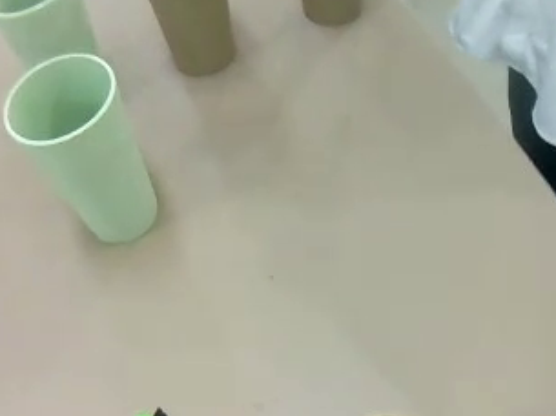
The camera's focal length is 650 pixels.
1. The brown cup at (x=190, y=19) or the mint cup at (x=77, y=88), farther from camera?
brown cup
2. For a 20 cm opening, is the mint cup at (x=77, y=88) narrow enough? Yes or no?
yes
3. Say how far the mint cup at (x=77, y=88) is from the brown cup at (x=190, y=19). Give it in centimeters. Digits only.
14.9
